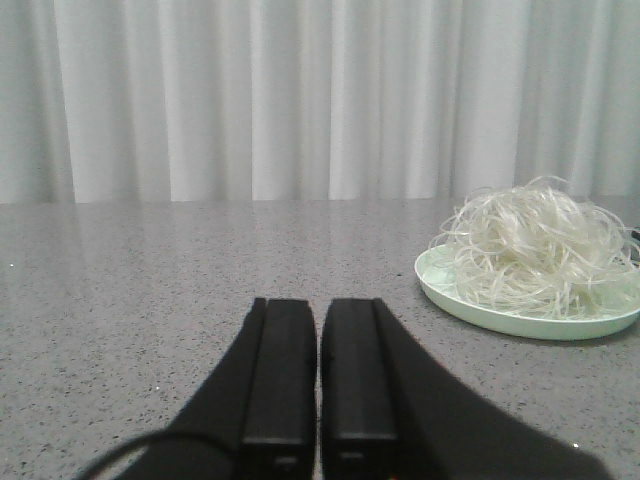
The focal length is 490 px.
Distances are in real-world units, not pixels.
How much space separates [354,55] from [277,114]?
149 mm

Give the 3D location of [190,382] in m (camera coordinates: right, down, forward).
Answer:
(-0.082, 0.103, 0.309)

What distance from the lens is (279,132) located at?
0.786 metres

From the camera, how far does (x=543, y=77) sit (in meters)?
0.790

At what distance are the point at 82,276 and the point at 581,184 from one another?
75.5cm

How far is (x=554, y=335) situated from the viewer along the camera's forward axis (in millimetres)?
346

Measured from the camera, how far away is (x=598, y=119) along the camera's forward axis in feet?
2.612

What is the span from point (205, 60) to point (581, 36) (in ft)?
1.912

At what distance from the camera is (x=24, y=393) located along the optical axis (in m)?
0.301

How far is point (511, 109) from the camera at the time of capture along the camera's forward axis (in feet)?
2.569

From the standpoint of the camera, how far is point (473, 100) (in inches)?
31.32

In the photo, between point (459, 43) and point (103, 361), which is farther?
point (459, 43)

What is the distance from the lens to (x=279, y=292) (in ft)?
1.453

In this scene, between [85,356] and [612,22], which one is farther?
[612,22]

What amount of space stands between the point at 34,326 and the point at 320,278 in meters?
0.241

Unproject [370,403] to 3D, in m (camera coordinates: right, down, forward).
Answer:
(0.008, 0.031, 0.081)

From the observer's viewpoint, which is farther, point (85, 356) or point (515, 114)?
point (515, 114)

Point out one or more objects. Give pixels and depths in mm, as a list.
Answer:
- plate (470, 305): 364 mm
